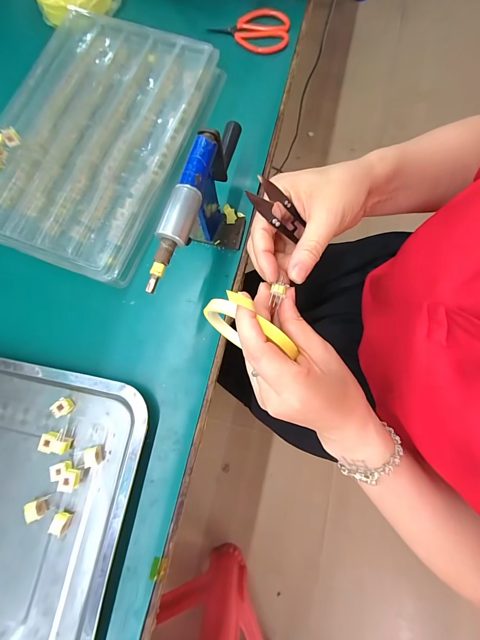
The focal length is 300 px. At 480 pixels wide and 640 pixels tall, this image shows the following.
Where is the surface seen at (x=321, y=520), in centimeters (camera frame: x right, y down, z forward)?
(25.1, 62.0, 101.1)

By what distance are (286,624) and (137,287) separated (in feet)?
3.591

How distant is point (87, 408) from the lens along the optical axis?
1.049 feet

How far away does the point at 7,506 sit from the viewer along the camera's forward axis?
0.306 meters

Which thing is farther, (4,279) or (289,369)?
(4,279)

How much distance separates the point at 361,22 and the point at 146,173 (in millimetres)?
1667

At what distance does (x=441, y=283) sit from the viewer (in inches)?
8.70

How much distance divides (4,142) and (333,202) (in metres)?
0.372

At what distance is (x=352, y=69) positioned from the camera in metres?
1.379

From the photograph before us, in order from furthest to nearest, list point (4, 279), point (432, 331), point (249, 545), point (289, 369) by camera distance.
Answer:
point (249, 545)
point (4, 279)
point (432, 331)
point (289, 369)

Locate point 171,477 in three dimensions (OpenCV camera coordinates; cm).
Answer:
(-7.0, 15.4, 31.3)

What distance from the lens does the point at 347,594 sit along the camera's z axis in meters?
0.948

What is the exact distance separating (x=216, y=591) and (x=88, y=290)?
80.4cm

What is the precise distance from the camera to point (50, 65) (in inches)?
13.64

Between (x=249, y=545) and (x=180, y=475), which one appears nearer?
(x=180, y=475)

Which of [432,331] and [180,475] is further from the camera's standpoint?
[180,475]

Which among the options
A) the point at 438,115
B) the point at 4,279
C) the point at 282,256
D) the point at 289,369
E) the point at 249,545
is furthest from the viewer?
the point at 438,115

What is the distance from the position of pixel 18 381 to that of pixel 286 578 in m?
1.002

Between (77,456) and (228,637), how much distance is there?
0.683m

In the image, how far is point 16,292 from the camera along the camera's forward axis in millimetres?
345

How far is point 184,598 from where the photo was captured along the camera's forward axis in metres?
0.797

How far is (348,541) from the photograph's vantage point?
0.993 meters

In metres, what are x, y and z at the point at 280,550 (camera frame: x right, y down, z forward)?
(0.115, 0.682, 0.969)
